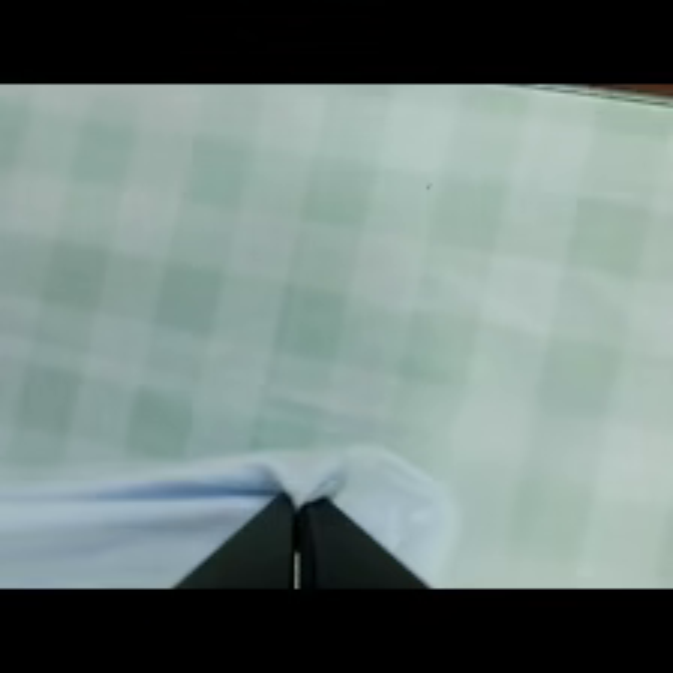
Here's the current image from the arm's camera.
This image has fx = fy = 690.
Q: Compute the depth of the spot at pixel [659, 383] in camera coordinates.
A: 37.8 centimetres
Q: Compute the depth of the spot at pixel [419, 347] in camera coordinates.
A: 40.5 centimetres
Q: Compute the depth of the spot at pixel [235, 163] in camera coordinates.
A: 42.7 centimetres
Q: Compute the depth of the spot at pixel [467, 136] in camera coordinates.
A: 39.8 centimetres
Q: Compute the depth of the spot at pixel [211, 229] in camera coordinates.
A: 43.0 centimetres
